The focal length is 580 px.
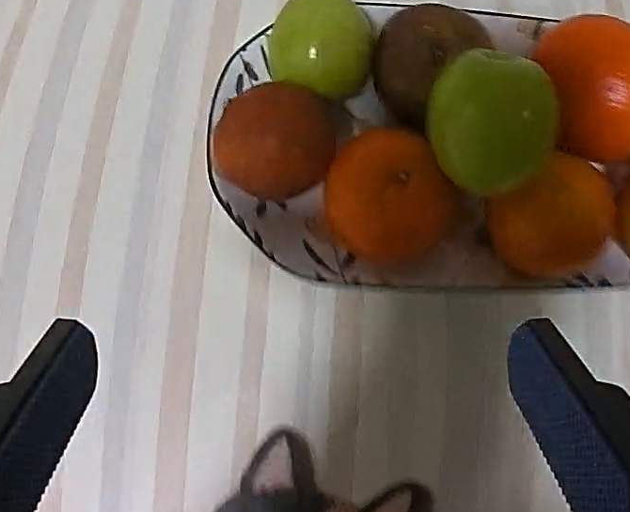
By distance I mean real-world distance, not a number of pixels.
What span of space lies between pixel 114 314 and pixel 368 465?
0.15 metres

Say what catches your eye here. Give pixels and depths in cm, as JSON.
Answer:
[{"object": "dark reddish fruit", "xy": [274, 142], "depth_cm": 24.3}, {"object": "brownish fruit", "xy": [422, 62], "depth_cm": 24.7}]

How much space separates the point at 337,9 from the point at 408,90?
2.07 inches

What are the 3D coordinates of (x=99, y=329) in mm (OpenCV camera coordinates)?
(-110, 40, 281)

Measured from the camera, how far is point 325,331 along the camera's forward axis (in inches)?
11.11

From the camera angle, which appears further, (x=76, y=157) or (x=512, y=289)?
(x=76, y=157)

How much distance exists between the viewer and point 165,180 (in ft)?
0.98

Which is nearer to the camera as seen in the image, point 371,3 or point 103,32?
point 371,3

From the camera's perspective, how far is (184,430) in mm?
271

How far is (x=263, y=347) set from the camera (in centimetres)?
28.0

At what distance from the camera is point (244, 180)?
0.25 meters

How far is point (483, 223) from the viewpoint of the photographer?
0.861ft

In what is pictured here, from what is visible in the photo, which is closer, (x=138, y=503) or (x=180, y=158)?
(x=138, y=503)

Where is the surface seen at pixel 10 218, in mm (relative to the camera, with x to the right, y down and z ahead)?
(-171, -16, 293)

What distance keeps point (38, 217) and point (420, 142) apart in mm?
207

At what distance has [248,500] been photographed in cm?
26.4

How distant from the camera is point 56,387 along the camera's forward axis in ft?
0.31

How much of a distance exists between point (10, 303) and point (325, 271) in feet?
0.56
